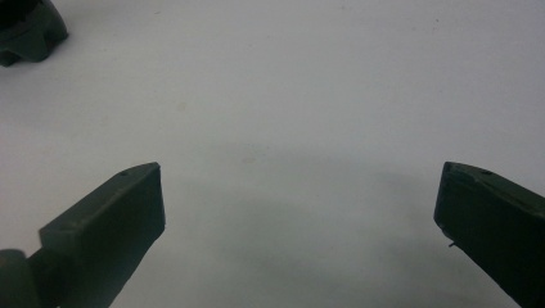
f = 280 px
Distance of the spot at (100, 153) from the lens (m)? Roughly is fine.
0.16 meters, roughly.

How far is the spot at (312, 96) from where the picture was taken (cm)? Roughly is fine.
It's roughly 16 centimeters from the lens.

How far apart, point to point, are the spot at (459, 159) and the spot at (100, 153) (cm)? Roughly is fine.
~19 centimeters

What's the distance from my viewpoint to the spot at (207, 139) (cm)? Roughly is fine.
I'd say 15 centimeters.

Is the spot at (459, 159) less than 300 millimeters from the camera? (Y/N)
Y.

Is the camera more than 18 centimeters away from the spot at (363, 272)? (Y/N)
N.

